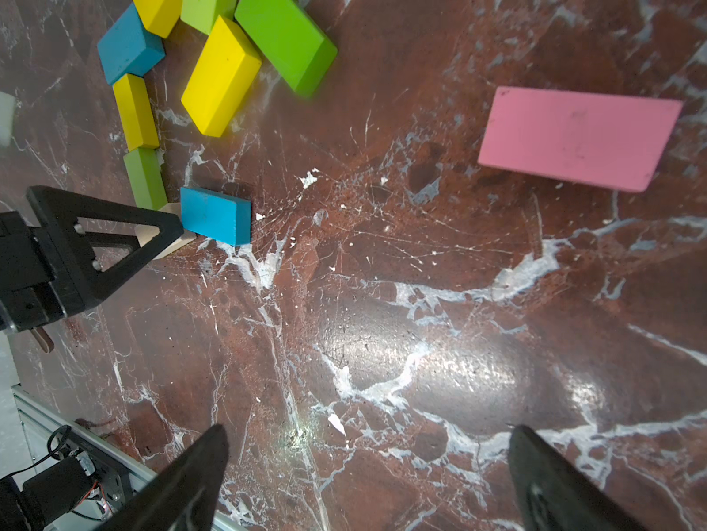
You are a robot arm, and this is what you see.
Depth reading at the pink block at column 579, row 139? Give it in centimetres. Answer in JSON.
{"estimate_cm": 11.0}
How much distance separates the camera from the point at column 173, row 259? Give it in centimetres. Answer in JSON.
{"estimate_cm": 27.8}
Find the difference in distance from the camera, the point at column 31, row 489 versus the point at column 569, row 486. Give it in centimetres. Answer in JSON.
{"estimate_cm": 34.5}
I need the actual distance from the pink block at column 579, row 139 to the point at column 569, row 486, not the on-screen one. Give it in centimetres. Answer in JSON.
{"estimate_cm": 10.9}
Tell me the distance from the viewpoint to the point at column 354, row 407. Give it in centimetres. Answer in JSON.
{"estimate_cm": 20.8}
